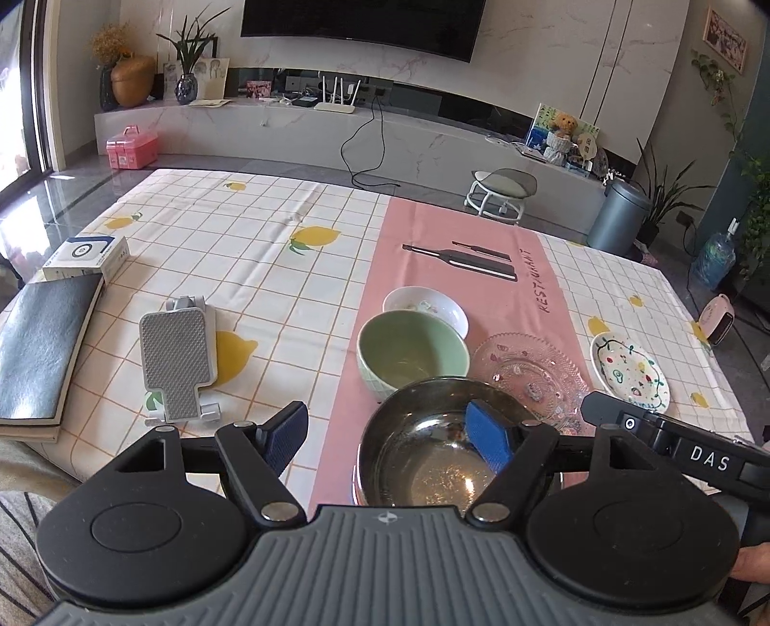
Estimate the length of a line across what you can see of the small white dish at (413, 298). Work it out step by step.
Actual span: about 9.4 cm
Edges: (389, 294), (467, 320)
Apparent span = sqrt((467 - 389)^2 + (320 - 294)^2) = 82 px
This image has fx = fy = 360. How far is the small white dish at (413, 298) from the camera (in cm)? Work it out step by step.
Depth = focal length * actual span / apparent span = 360 * 9.4 / 82 = 41.3 cm
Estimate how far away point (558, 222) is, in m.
1.76
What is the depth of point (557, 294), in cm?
50.7
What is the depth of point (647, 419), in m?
0.14
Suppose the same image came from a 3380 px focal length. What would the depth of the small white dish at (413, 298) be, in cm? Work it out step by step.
Depth = focal length * actual span / apparent span = 3380 * 9.4 / 82 = 387.5 cm
